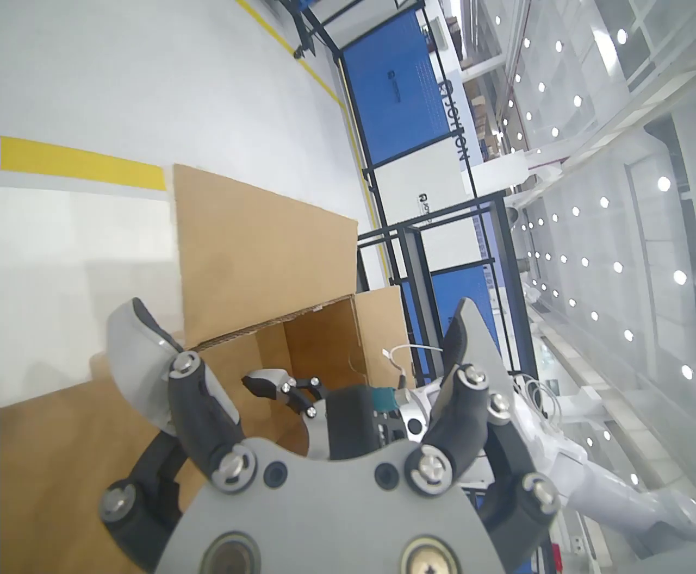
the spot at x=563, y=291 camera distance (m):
5.02
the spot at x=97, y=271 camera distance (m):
0.26
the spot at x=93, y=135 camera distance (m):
0.79
